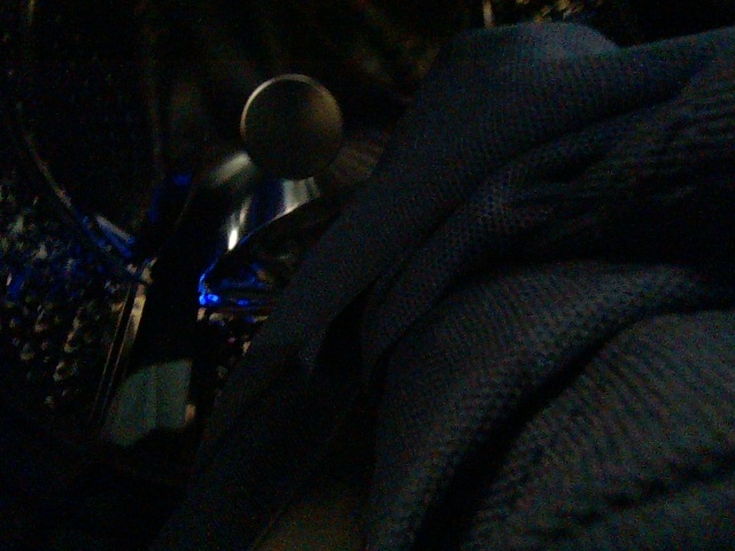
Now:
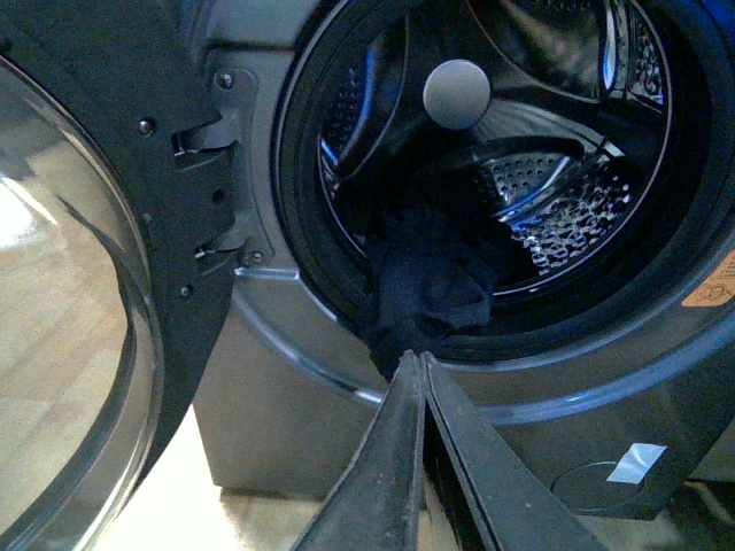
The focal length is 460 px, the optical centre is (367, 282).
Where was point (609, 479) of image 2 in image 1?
out of view
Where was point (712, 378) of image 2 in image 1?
out of view
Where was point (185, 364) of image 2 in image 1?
out of view
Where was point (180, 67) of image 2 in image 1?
out of view
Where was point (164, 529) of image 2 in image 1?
out of view
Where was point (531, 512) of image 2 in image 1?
on the gripper
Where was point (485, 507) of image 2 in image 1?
on the gripper
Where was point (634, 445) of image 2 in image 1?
out of view
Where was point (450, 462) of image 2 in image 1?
on the gripper
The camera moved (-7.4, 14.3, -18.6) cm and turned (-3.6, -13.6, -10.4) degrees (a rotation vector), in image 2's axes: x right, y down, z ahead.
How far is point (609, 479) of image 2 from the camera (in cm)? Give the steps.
Match in image 1: out of view, so can't triangulate
Depth ≈ 56.3 cm
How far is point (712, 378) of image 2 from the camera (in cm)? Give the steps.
Match in image 1: out of view, so can't triangulate
Depth ≈ 45.6 cm
